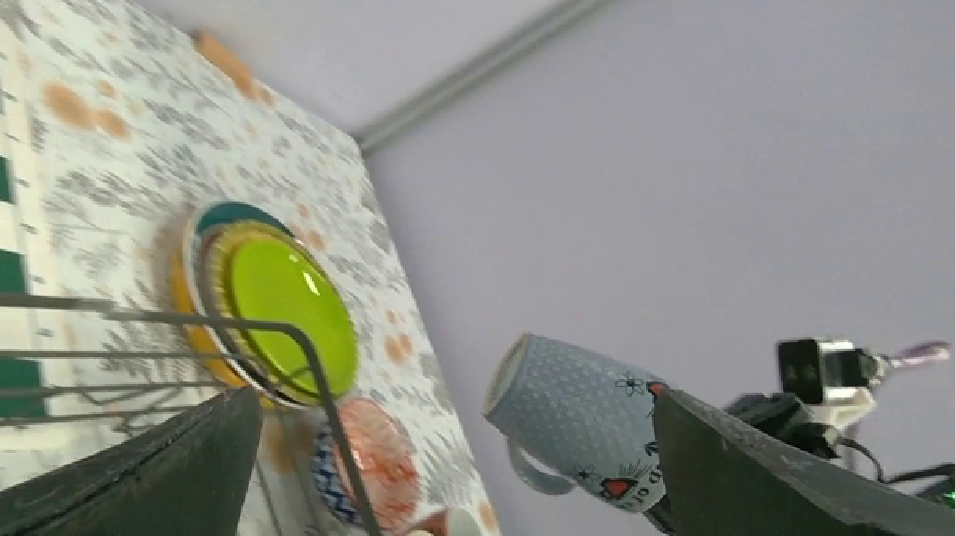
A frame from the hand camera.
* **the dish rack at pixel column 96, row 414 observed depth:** 41.8 cm
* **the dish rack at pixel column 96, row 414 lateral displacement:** 22.7 cm to the left
